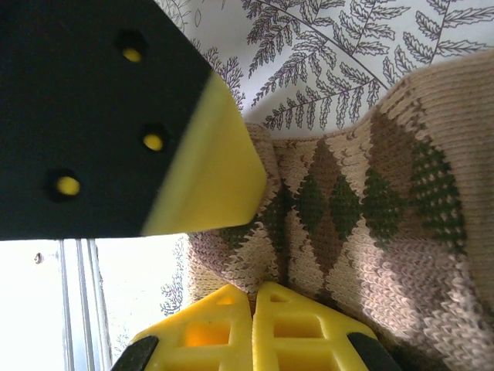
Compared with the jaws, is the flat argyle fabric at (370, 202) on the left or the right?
right
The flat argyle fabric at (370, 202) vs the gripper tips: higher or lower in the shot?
higher
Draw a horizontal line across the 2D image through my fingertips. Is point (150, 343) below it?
yes
